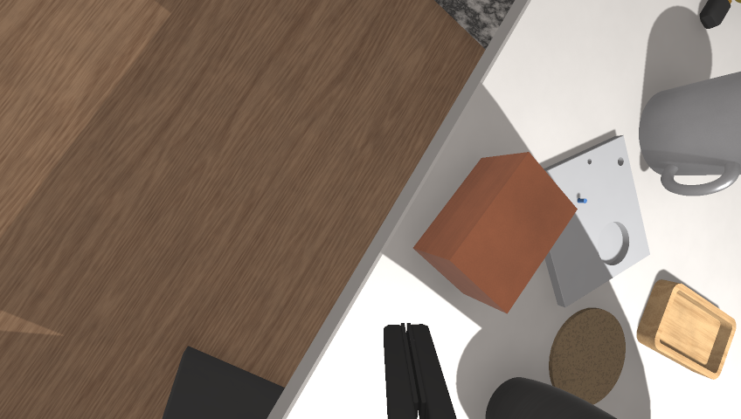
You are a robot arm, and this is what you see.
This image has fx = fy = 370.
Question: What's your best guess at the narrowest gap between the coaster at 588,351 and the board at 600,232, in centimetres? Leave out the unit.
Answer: 1.8

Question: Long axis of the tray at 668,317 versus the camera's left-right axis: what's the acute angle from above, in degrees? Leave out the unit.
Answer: 27

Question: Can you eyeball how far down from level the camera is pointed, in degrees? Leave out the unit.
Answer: 70

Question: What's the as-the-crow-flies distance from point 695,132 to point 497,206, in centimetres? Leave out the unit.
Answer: 22.3

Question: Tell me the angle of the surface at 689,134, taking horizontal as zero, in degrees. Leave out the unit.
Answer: 89

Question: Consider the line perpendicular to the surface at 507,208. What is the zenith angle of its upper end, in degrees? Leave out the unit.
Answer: 0

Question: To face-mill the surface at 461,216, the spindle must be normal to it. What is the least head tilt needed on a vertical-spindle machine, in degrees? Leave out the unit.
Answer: 90

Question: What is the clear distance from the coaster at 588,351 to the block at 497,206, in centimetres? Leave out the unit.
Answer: 11.0

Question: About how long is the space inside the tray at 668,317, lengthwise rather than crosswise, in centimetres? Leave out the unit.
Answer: 11.1

